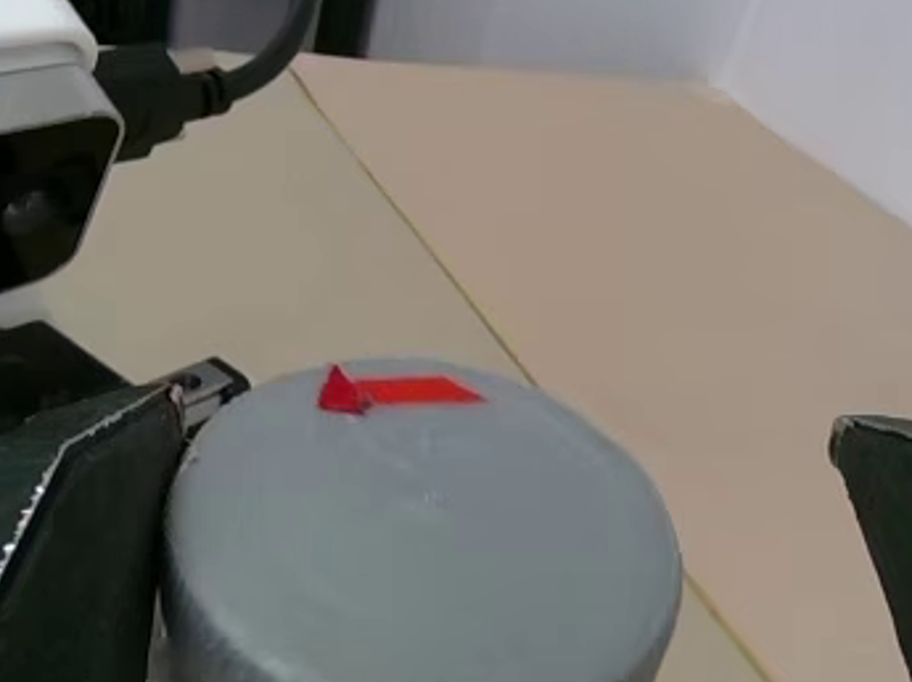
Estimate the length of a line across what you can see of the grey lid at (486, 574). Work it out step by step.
True size ~ 4.4 cm
Opposite edges: (170, 574), (680, 574)
Apparent size = 680 - 170 = 510 px
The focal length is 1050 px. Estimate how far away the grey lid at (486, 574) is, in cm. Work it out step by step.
Depth = focal length * true size / apparent size = 1050 * 4.4 / 510 = 9.1 cm
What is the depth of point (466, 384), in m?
0.106
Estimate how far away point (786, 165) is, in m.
0.798
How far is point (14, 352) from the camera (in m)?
0.171
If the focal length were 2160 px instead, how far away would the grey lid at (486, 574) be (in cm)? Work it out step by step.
Depth = focal length * true size / apparent size = 2160 * 4.4 / 510 = 18.6 cm
